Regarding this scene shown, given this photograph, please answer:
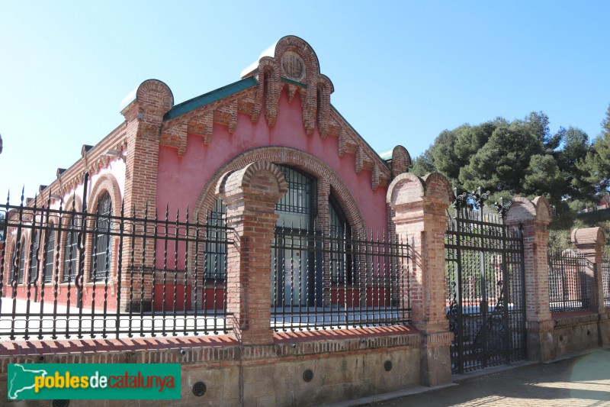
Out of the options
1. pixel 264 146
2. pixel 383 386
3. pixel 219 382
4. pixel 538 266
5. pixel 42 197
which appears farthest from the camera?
pixel 42 197

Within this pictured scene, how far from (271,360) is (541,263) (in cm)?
724

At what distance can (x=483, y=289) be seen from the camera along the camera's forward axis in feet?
31.9

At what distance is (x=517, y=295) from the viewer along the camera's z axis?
1068 cm

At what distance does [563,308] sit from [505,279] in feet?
10.7

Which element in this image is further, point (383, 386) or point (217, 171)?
point (217, 171)

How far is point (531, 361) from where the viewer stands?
10.2 metres

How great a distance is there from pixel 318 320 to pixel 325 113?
6.64 m

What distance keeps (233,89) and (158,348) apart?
8272mm

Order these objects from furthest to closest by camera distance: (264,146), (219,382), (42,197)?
(42,197)
(264,146)
(219,382)

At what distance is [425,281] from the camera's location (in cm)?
813

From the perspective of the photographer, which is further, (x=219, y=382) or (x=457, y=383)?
(x=457, y=383)

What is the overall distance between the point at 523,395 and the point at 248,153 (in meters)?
7.96

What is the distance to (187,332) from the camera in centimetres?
585

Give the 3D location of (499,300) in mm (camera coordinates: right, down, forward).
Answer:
(4049, 2013, 10258)

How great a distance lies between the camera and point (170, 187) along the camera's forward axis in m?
11.0

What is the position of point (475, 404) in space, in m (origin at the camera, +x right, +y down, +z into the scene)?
(2.37, 2.79, 6.88)

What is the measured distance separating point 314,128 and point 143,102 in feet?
16.2

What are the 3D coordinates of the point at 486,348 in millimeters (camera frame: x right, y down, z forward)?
(3497, 2798, 9531)

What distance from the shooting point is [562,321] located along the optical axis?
1129 centimetres

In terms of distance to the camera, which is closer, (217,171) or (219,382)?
(219,382)

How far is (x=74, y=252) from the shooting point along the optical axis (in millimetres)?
13906

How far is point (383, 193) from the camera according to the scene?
15.3 meters
